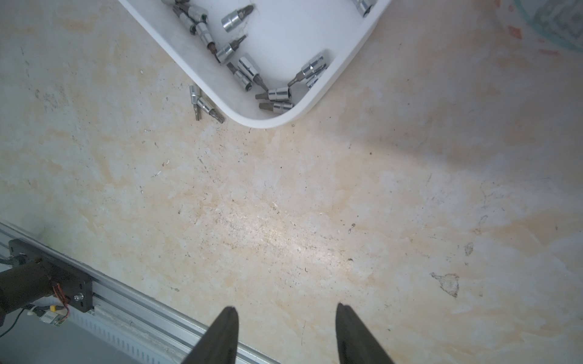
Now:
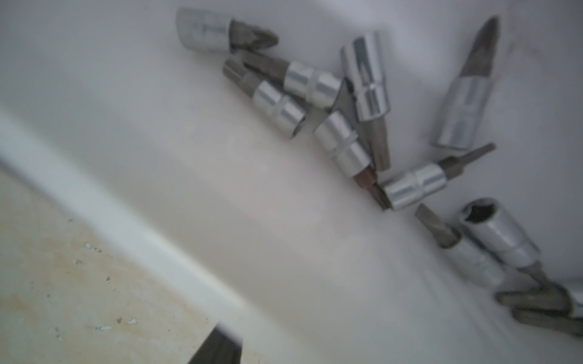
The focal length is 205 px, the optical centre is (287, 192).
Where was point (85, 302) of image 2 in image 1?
[150, 159]
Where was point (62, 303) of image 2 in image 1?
[141, 166]
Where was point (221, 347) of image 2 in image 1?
on the gripper
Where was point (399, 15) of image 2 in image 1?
out of view
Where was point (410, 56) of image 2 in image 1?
out of view
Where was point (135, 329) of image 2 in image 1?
[172, 161]
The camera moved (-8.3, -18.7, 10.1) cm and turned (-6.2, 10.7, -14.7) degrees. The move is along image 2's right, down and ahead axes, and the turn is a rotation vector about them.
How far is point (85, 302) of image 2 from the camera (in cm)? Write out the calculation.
Match in image 1: (150, 159)
Lens distortion: small, but non-square pixels can throw off triangulation
Depth by eye: about 13.0 cm
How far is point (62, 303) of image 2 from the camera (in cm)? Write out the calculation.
Match in image 1: (141, 166)
Lens distortion: small, but non-square pixels can throw off triangulation
Depth by eye: about 13.5 cm
